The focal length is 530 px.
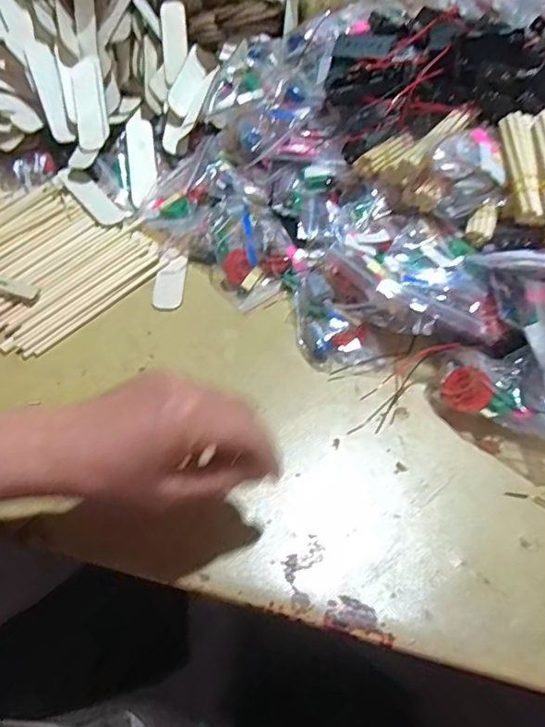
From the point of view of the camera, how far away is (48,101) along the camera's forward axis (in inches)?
21.50

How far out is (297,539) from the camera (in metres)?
0.359

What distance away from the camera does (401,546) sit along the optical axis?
0.363 m

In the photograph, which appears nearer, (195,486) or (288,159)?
(195,486)

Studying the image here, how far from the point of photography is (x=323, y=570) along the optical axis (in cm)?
34.9

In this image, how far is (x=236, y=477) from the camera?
306 mm

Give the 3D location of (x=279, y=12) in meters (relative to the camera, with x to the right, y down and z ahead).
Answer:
(0.008, -0.444, 0.663)

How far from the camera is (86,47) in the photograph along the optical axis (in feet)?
1.845

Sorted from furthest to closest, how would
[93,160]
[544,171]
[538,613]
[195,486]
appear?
[93,160]
[544,171]
[538,613]
[195,486]

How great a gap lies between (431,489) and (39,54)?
571 millimetres

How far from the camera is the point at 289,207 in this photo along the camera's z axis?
48.1 cm

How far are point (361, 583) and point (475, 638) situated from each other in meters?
0.070

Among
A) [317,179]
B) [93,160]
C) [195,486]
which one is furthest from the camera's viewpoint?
[93,160]

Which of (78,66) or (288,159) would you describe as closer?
(288,159)

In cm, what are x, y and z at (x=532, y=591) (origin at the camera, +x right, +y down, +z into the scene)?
(16.2, 14.2, 35.1)

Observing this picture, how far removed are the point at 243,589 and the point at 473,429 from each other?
8.18 inches

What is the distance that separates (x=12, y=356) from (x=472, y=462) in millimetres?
372

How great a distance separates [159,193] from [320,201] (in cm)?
16.7

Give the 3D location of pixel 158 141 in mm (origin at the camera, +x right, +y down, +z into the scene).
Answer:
(-125, -243, 569)

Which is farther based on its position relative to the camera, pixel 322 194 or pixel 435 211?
pixel 322 194

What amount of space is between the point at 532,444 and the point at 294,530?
0.189 meters

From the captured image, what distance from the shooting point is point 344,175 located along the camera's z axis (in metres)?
0.485

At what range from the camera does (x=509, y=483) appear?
39.0 cm
